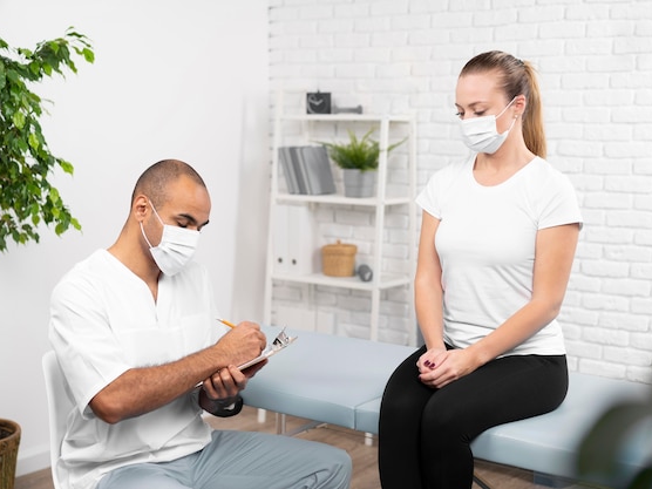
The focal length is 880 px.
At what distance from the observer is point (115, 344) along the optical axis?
1.73 m

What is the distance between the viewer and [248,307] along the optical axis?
4032mm

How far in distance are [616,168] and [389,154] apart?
956mm

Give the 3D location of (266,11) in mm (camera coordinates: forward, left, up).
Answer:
(3998, 268, 1057)

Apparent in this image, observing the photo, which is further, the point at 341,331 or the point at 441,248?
the point at 341,331

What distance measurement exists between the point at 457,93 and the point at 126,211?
1710mm

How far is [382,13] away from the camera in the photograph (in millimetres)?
3676

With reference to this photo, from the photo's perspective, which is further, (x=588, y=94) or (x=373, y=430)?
(x=588, y=94)

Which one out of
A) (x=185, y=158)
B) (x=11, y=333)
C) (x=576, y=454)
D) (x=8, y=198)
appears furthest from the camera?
(x=185, y=158)

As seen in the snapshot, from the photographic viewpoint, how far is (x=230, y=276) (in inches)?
154

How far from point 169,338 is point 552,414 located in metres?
0.84

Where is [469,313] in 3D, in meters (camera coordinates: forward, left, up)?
(2.03, -0.33, -0.16)

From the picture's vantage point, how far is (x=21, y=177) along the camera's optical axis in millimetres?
2478

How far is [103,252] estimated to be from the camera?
1829 mm

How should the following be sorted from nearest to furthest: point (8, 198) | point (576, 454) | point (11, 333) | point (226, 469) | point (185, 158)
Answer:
point (576, 454) < point (226, 469) < point (8, 198) < point (11, 333) < point (185, 158)

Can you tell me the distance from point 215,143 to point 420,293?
6.05ft

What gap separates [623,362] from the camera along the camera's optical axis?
3163 mm

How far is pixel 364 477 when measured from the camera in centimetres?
306

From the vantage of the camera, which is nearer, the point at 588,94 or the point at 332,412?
the point at 332,412

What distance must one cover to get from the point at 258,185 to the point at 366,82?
2.26 feet

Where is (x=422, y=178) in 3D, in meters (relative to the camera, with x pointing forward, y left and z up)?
(3.63, -0.40, 0.27)

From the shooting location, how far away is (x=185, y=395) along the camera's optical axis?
1886 mm

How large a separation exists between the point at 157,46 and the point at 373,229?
1.18 meters
